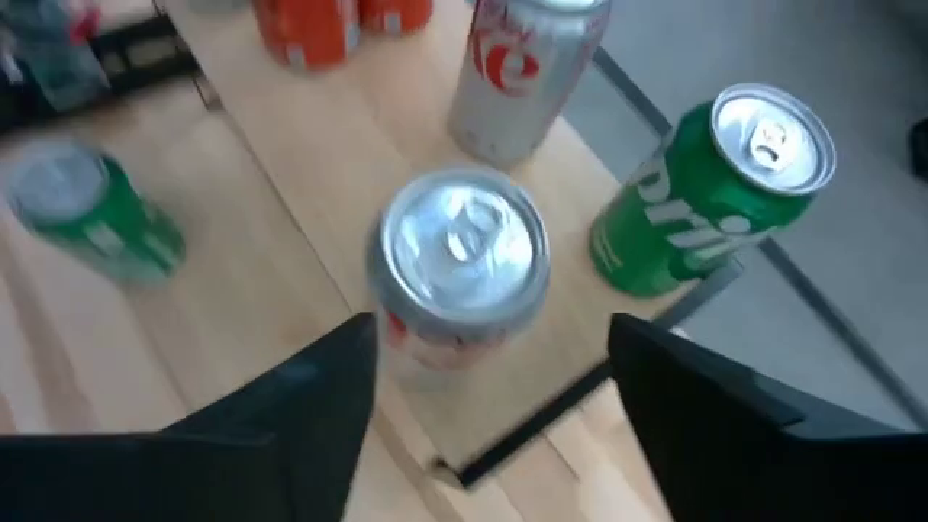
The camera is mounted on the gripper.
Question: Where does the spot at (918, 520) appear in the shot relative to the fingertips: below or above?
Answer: In the shot, the spot at (918, 520) is below the fingertips.

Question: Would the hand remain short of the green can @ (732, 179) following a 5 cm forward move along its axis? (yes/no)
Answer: Yes.

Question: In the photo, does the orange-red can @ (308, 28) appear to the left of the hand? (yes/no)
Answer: Yes.

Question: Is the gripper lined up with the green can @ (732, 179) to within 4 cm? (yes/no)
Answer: No.

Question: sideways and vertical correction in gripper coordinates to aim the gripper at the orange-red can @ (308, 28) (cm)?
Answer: It's 10.3 cm to the left and 8.5 cm up.

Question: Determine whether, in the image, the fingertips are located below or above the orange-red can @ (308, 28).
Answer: In the image, the fingertips are below the orange-red can @ (308, 28).

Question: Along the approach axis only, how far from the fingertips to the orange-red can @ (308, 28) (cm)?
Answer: The orange-red can @ (308, 28) is 21.6 cm ahead.

